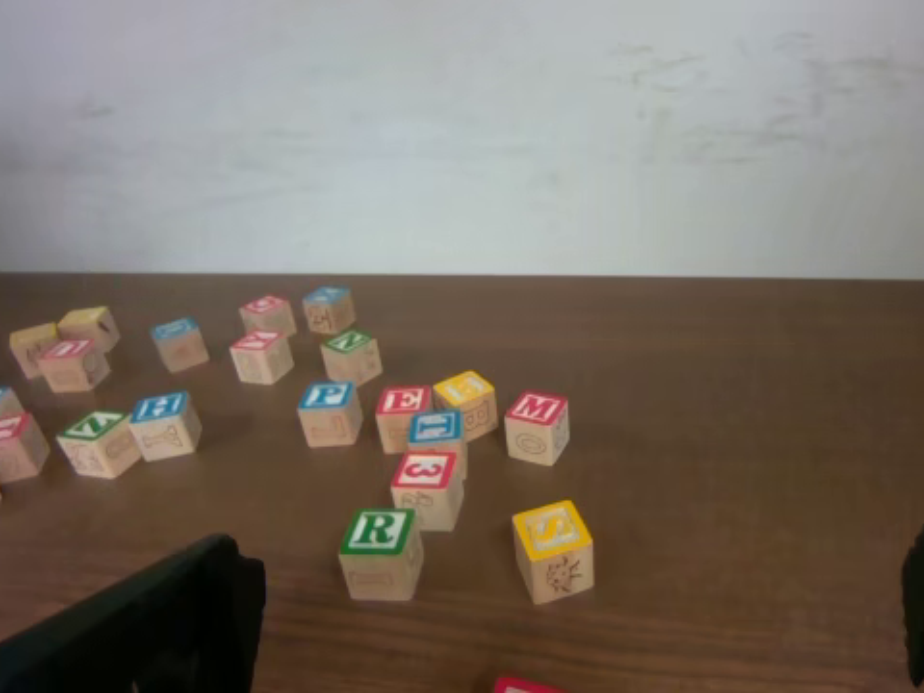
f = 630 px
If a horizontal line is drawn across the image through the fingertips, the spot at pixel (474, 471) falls above it.
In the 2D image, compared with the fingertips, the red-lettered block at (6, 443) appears higher.
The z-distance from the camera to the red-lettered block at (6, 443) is 38.0 cm.
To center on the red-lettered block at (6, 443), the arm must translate left.
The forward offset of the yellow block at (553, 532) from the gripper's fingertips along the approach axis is 15.8 cm.
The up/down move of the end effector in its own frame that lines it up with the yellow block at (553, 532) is 13.0 cm down.
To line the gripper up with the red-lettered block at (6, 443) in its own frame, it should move 33.6 cm left and 14.2 cm down.
